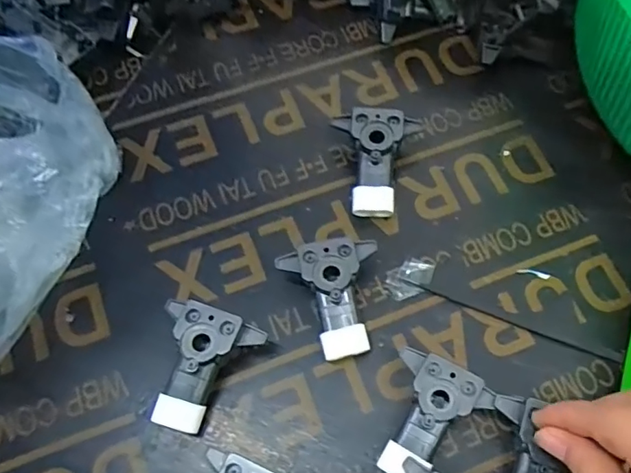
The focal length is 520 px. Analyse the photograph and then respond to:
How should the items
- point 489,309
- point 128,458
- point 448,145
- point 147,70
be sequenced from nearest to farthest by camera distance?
point 128,458 < point 489,309 < point 448,145 < point 147,70

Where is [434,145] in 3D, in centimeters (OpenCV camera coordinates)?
(8.3, -6.0, 36.3)

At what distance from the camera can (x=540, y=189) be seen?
34.2 centimetres

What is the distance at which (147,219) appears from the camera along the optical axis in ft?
1.133

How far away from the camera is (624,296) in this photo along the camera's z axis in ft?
0.975

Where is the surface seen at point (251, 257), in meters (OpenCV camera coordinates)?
(-0.038, 0.015, 0.326)

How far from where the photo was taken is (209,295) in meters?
0.315

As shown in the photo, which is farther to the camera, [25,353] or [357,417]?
[25,353]

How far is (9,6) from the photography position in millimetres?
422

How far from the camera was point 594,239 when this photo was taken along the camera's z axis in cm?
31.9

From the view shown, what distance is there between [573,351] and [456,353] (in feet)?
0.227

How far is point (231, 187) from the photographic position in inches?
13.98

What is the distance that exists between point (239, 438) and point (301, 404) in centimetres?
3.7

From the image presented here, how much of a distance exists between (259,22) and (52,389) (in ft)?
0.979

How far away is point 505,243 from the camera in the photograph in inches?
12.68

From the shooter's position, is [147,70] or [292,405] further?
[147,70]

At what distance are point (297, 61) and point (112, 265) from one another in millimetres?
195

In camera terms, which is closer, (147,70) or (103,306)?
(103,306)

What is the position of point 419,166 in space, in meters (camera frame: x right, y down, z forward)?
(0.071, -0.044, 0.355)

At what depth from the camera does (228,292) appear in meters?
0.317

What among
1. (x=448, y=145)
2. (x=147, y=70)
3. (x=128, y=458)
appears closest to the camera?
(x=128, y=458)

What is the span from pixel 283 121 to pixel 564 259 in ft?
0.683

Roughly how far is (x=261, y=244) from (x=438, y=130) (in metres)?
0.146
